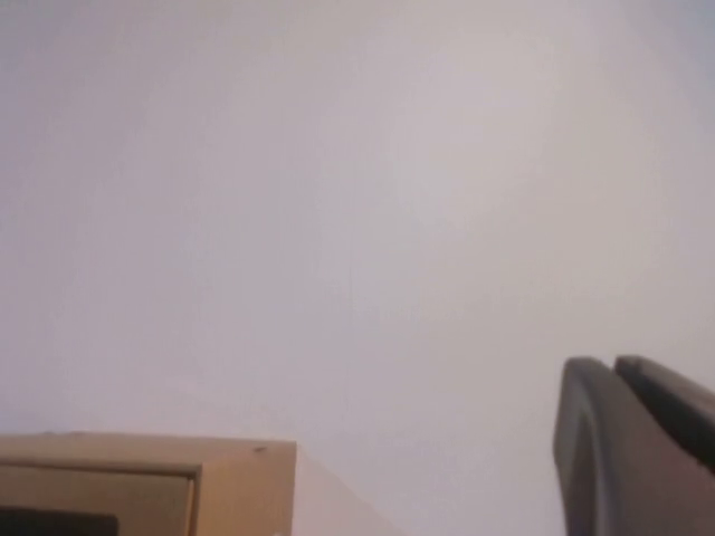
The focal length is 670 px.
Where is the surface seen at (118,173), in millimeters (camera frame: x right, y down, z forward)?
(-288, -128, 853)

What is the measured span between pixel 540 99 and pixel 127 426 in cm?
63.2

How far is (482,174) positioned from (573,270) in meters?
0.156

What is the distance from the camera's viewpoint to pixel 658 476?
0.252 ft

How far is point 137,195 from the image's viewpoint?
84.7cm

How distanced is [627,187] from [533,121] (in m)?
0.135

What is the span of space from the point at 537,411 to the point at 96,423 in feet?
1.692

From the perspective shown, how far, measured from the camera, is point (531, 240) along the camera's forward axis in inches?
31.38

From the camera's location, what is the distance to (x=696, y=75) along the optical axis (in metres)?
0.818

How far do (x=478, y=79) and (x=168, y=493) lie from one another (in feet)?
1.999

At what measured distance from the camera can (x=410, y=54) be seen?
0.845 m

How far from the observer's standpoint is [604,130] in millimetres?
814

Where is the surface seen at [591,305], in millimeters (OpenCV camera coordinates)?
(279, 34, 778)

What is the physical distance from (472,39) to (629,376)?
0.805m

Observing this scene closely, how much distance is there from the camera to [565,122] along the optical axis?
0.818 m

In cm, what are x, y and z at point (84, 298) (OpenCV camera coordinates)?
(-32.5, 2.9, 83.7)

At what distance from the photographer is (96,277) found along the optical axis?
0.839 metres

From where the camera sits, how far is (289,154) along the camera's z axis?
0.837 meters
